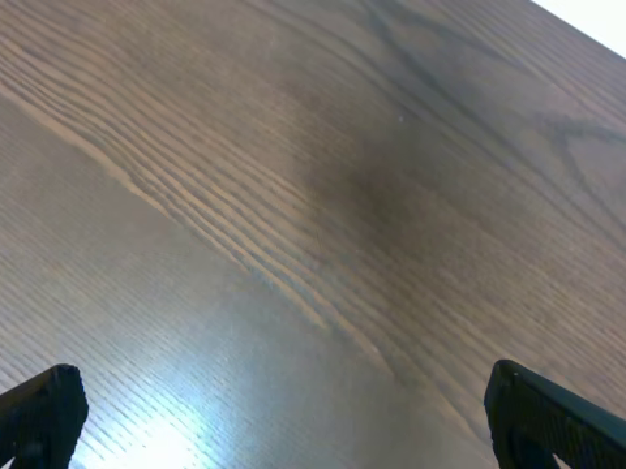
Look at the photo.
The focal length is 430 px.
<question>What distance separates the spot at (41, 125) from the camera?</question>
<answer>13.2 in</answer>
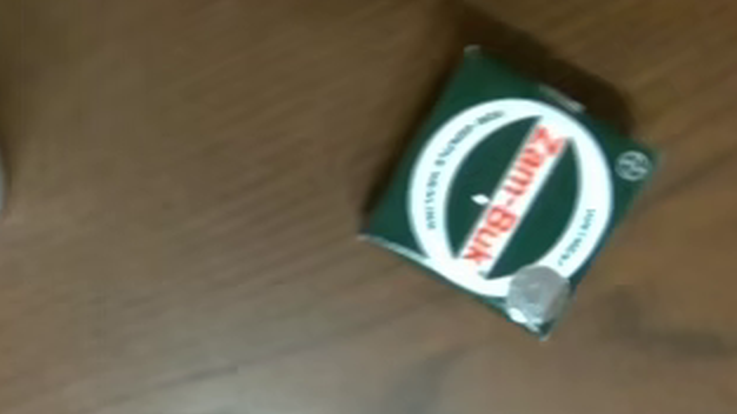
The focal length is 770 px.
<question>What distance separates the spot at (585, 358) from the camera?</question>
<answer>9.9 in</answer>
